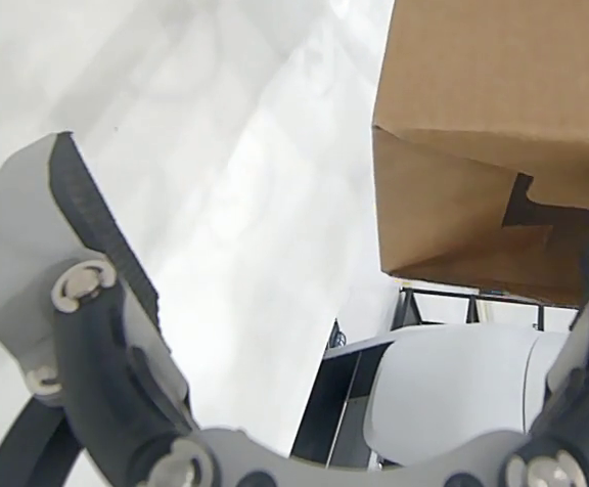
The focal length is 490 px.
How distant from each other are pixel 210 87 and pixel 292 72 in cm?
10.1

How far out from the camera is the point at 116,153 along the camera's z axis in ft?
0.69

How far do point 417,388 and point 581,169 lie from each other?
20.28 inches

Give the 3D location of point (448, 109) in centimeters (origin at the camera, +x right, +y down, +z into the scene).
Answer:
(3.6, -3.1, 10.9)

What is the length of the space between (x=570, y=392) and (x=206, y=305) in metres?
0.22

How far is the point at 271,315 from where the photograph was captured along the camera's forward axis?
13.93 inches

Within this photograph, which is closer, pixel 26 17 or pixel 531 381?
pixel 26 17

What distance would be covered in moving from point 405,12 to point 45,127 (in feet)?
0.43

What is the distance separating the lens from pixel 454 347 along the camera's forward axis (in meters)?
0.59

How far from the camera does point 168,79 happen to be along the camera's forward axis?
0.757ft

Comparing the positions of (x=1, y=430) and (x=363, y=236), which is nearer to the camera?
(x=1, y=430)

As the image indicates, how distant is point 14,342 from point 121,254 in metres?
0.02

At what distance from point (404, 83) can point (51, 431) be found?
0.324 feet

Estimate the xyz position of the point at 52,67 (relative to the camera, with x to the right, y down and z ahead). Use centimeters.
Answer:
(-8.7, -6.3, 17.8)

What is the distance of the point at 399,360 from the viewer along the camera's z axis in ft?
2.08

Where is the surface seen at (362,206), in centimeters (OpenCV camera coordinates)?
(7.1, -3.8, 51.4)

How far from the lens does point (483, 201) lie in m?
0.14

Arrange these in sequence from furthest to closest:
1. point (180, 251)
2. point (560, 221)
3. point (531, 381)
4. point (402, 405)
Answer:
1. point (402, 405)
2. point (531, 381)
3. point (180, 251)
4. point (560, 221)

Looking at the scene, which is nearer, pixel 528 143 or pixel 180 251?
pixel 528 143

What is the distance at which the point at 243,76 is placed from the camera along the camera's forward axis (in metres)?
0.29

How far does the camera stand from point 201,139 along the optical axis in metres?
0.26

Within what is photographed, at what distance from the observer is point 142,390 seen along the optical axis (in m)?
0.08

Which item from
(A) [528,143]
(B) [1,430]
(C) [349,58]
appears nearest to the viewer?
(A) [528,143]
